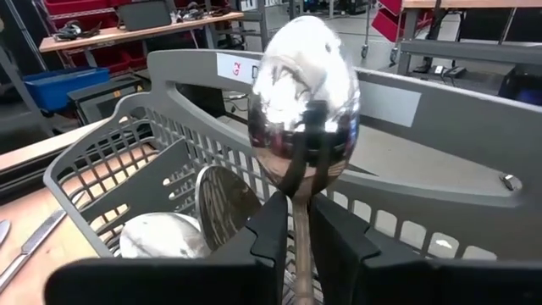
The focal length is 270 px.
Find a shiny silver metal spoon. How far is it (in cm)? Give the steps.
Position in the image: (303, 106)
Opposite edges: (258, 157), (347, 162)
Apparent size = sqrt((347 - 258)^2 + (162 - 157)^2) = 89 px
True size: about 3.0 cm
Distance from the camera = focal length * true size / apparent size = 270 * 3.0 / 89 = 9.1 cm
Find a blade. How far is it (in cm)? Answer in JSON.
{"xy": [53, 219], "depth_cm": 34.5}
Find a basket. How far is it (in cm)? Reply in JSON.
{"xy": [161, 139], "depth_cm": 24.8}
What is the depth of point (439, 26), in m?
2.23
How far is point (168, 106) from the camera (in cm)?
21.8
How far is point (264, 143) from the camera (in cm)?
9.1
